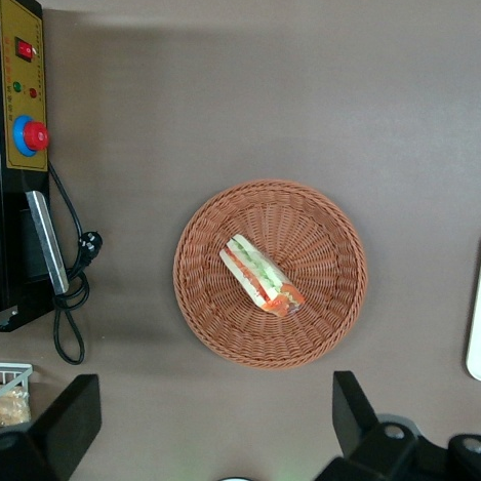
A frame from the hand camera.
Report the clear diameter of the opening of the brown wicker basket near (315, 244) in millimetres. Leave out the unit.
273
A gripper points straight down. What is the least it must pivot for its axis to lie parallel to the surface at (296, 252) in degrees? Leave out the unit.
90
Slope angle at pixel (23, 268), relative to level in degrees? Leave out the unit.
89
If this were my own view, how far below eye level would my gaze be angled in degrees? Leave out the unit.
81
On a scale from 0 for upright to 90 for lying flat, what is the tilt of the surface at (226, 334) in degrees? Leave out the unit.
35
